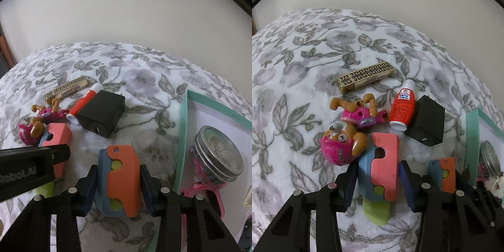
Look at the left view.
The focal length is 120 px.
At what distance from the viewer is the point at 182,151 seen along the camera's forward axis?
108mm

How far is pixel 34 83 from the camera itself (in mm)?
225

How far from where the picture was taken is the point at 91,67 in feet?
0.772

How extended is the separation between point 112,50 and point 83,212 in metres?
0.353

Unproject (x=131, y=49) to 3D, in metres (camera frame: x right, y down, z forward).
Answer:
(0.018, -0.215, 0.286)

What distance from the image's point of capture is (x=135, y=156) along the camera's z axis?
0.110m

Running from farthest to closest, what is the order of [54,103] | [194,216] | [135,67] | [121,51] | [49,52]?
[49,52] → [121,51] → [135,67] → [54,103] → [194,216]

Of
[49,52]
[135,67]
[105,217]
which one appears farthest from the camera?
[49,52]

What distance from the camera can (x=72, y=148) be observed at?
134 millimetres

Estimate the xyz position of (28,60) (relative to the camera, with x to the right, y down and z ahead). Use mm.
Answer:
(-455, -336, 362)

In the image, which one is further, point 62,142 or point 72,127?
point 72,127

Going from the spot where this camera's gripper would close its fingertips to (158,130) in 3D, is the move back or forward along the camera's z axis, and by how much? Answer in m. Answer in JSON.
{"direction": "forward", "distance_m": 0.023}

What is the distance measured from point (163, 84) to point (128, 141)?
0.412 ft

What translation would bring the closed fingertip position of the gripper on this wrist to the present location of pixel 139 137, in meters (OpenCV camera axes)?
(0.025, -0.034, 0.018)

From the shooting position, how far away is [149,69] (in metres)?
0.229

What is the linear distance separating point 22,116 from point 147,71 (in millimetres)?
256

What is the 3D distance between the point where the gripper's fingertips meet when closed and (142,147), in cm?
3.8

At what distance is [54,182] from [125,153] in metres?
0.091

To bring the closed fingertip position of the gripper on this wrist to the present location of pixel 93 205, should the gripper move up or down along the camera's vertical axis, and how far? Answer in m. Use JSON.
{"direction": "down", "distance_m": 0.033}

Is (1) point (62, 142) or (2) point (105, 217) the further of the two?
(1) point (62, 142)

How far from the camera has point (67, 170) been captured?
0.119 metres

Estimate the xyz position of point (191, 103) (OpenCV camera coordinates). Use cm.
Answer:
(10.1, -3.6, 16.2)

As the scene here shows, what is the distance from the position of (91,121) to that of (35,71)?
321 mm

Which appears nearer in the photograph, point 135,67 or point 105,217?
point 105,217

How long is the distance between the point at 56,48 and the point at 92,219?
594mm

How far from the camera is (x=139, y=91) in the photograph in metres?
0.186

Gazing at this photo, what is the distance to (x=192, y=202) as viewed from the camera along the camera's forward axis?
0.063 m
